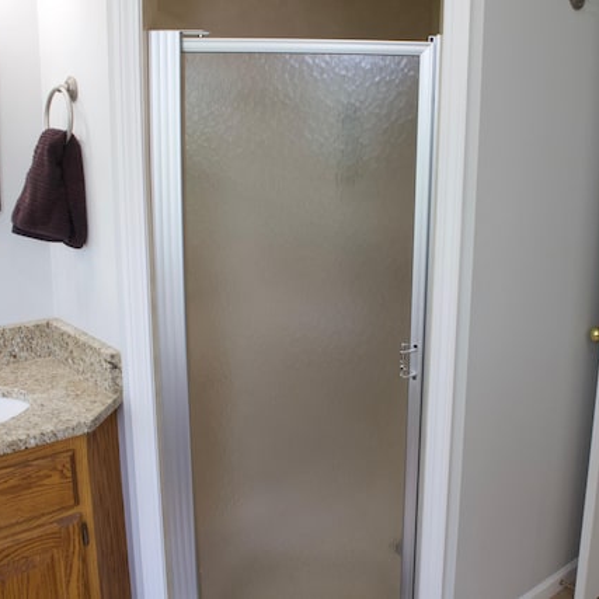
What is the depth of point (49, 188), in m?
1.661
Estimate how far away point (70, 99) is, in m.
1.673
